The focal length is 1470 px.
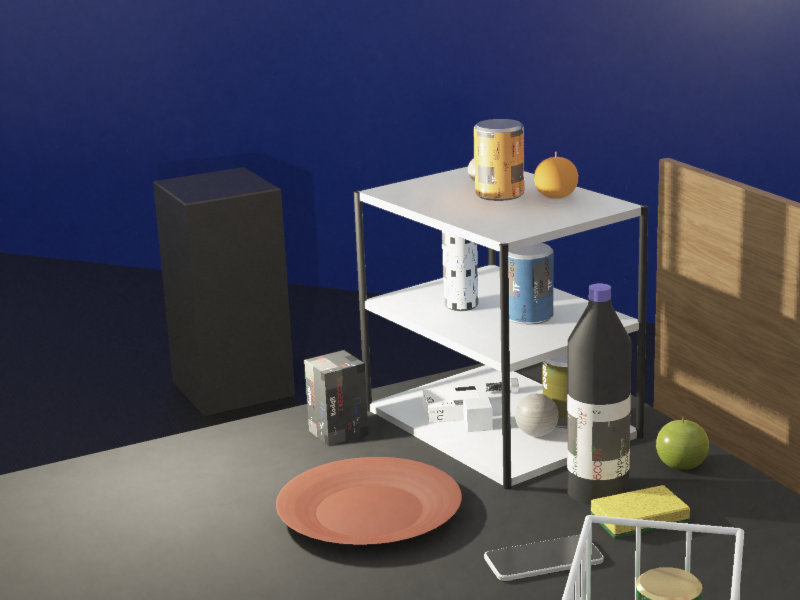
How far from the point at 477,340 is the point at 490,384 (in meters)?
0.264

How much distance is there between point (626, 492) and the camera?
81.96 inches

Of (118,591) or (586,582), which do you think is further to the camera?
(118,591)

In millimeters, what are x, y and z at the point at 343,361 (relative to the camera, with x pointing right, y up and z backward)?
(-88, -96, -2279)

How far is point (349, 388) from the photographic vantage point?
7.443 ft

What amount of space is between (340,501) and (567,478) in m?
0.327

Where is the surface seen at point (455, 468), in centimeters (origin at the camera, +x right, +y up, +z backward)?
(8.3, -25.2, -219.1)

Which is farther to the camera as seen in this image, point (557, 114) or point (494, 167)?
point (557, 114)

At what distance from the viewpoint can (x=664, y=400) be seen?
2.759 meters

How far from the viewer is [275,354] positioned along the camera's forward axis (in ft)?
13.485

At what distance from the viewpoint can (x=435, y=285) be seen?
2.390 meters

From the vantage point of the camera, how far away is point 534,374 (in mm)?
2516

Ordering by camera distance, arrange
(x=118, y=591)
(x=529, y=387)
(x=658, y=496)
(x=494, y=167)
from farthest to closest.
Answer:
(x=529, y=387) > (x=494, y=167) > (x=658, y=496) > (x=118, y=591)

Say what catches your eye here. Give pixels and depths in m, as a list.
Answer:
- can (499, 159): 2.172 m
- bolt (497, 386): 2.406 m

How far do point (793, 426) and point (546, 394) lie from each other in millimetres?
456

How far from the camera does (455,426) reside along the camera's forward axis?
230.1cm

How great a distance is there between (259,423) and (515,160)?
60.1cm

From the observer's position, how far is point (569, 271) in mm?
4671
